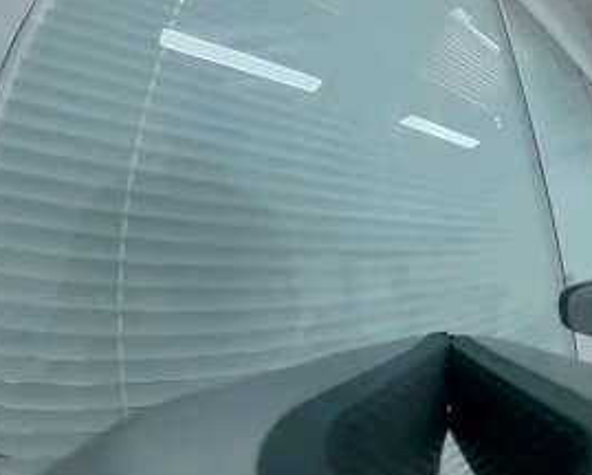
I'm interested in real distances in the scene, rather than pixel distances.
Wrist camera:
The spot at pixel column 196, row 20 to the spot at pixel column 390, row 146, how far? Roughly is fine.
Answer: I'd say 358 millimeters.
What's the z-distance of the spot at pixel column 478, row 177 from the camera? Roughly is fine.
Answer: Its depth is about 637 millimeters.
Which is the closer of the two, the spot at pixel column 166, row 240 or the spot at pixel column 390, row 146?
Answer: It looks like the spot at pixel column 166, row 240 is nearer.
